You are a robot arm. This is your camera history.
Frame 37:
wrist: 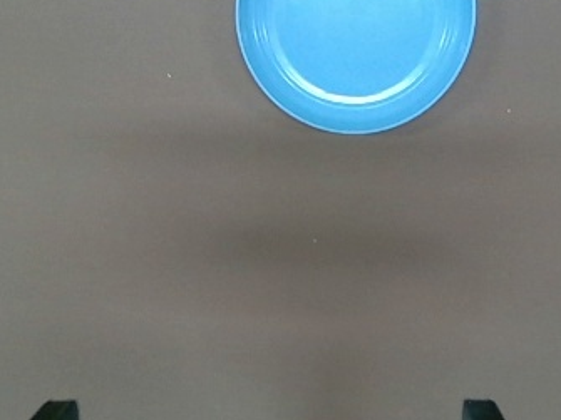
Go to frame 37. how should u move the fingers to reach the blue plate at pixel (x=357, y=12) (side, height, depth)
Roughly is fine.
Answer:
Right: 5 cm, up: 16 cm and forward: 40 cm.
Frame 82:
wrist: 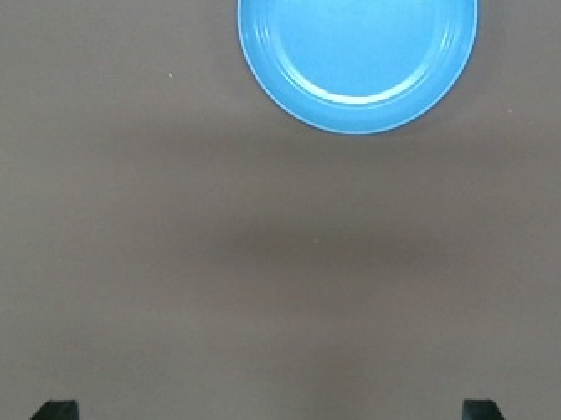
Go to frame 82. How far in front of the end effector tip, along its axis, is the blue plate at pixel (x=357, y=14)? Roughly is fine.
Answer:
40 cm.
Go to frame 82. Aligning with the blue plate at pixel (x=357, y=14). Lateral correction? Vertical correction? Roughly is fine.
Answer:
Right: 5 cm and up: 16 cm.
